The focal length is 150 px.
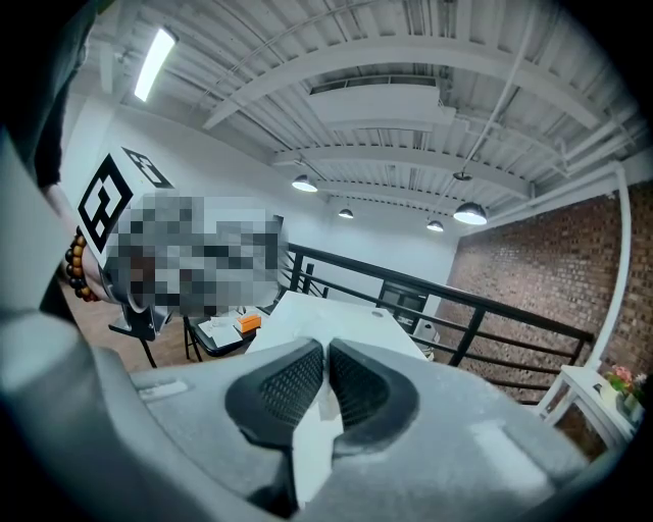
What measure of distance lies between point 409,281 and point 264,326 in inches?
34.27

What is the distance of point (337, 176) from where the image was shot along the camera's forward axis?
4.332 metres

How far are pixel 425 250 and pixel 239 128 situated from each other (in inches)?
264.63

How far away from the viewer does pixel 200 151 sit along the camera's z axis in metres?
2.063

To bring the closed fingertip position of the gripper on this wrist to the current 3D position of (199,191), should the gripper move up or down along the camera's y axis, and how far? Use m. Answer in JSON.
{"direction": "up", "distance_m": 1.456}

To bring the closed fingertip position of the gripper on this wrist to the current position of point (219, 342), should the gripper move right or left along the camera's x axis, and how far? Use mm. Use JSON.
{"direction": "left", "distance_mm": 625}

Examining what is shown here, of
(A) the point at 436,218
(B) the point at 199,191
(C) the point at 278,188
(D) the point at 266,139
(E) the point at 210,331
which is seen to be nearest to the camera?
(E) the point at 210,331

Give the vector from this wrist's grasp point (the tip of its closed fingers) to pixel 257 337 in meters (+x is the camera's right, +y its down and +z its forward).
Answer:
(-0.205, 0.178, 0.320)

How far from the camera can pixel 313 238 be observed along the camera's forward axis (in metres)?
6.191

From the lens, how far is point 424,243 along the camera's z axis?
17.318 ft

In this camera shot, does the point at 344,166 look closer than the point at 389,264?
Yes

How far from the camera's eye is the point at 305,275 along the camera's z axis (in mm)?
1293

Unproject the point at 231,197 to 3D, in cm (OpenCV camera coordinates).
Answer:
(-208.2, -143.2, 291.9)

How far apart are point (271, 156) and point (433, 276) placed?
665.2 cm

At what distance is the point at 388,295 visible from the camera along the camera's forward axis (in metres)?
6.506

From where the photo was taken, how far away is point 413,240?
5430 mm

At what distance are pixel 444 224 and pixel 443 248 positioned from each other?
34.90 inches

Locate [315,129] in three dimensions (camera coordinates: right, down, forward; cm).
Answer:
(-20.2, -246.5, 234.8)

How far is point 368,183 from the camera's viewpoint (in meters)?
4.245

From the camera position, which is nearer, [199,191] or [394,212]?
[199,191]

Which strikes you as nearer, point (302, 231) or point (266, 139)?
point (266, 139)

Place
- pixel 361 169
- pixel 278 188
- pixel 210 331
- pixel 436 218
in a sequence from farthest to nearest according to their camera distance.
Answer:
pixel 436 218 > pixel 278 188 > pixel 361 169 > pixel 210 331

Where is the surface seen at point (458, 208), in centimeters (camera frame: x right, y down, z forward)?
(196.6, -81.2, 182.9)

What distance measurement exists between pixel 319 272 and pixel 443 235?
16.691 feet

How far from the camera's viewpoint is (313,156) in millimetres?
2937

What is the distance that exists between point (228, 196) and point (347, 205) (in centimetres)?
462.7

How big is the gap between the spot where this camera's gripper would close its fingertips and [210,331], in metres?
1.064
